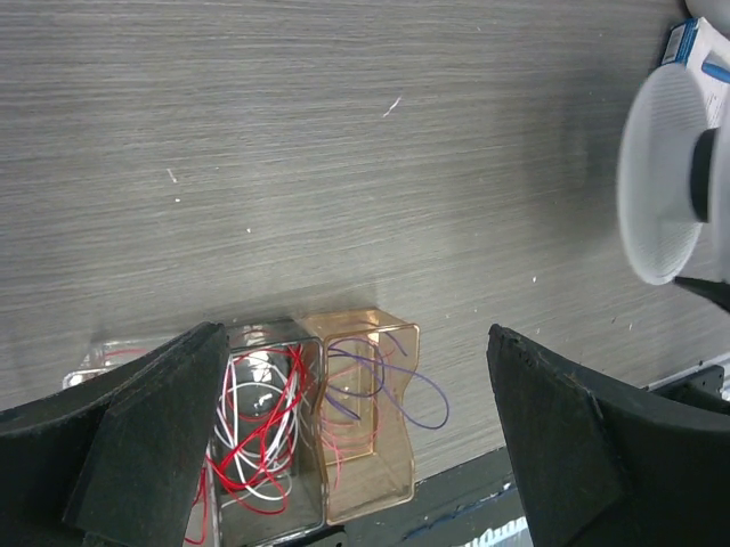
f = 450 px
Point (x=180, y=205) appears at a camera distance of 327 millimeters.
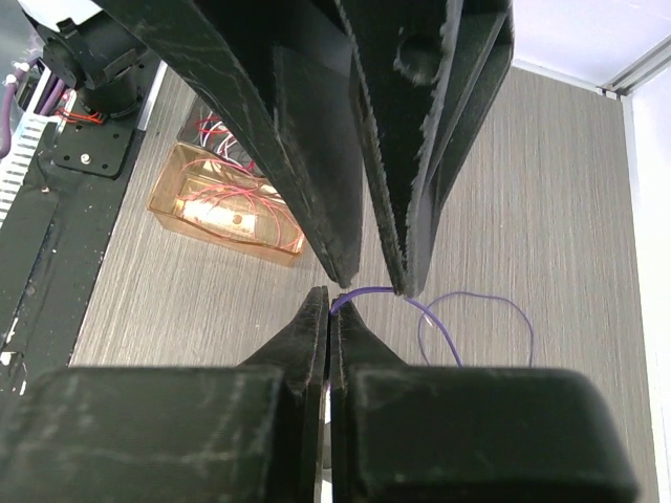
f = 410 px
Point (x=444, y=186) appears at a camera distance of 124 millimeters.
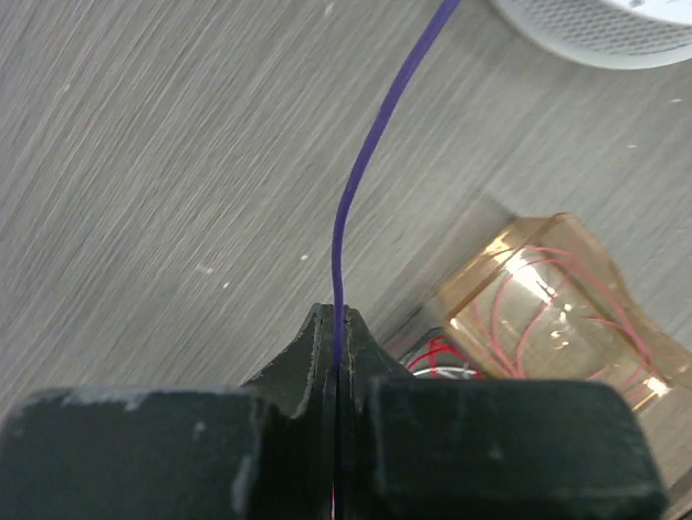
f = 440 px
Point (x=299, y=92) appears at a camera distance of 266 millimeters.
